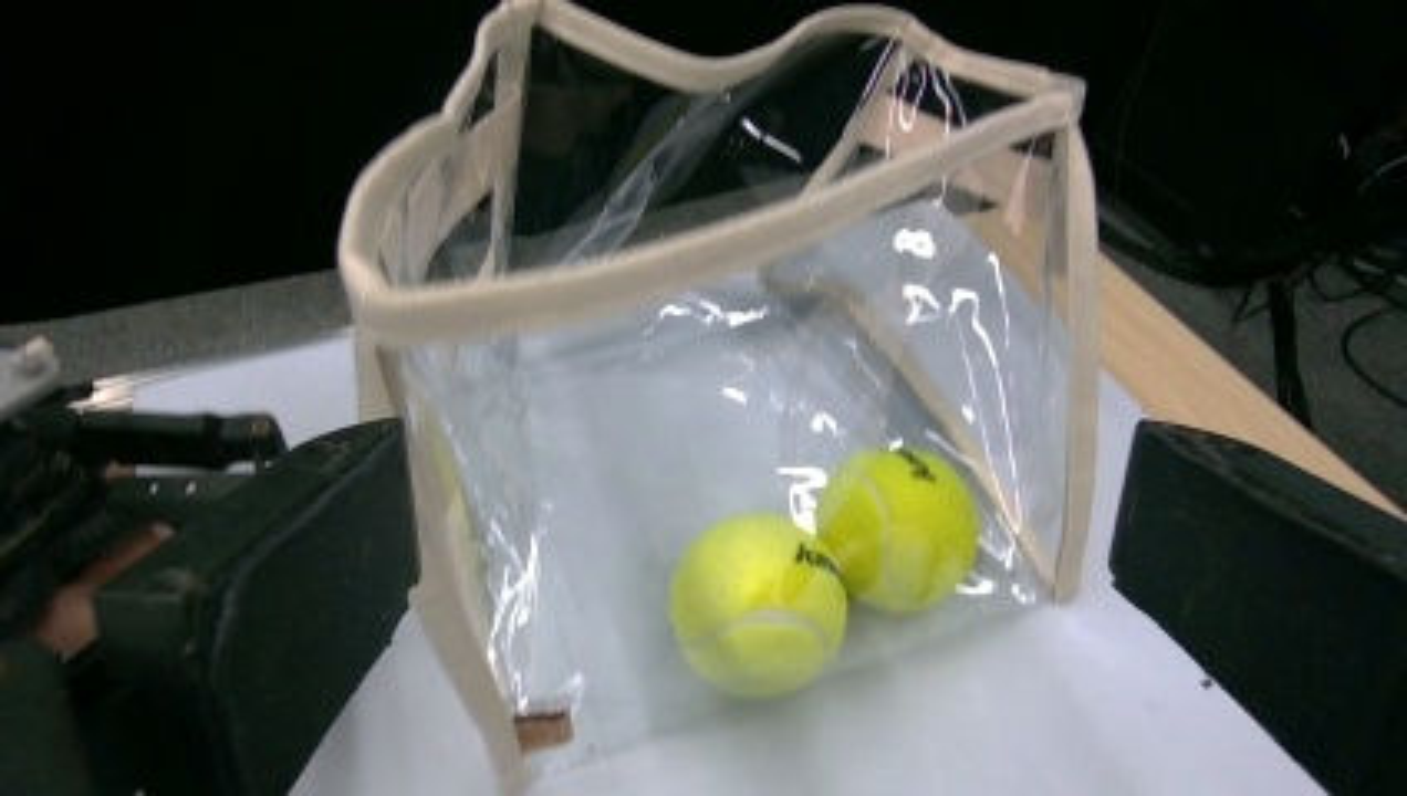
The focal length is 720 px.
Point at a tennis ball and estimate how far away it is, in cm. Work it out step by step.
Location: (758, 605)
Opposite edges: (680, 645), (834, 567)
Apparent size = √((834 - 680)² + (645 - 567)²) = 173 px
Real size ≈ 6.4 cm
Depth = focal length × real size / apparent size = 720 × 6.4 / 173 = 26.6 cm
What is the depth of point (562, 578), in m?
0.319
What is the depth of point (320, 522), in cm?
6.7
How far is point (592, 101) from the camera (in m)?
0.288
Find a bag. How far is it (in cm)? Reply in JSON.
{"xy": [721, 270], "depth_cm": 14.4}
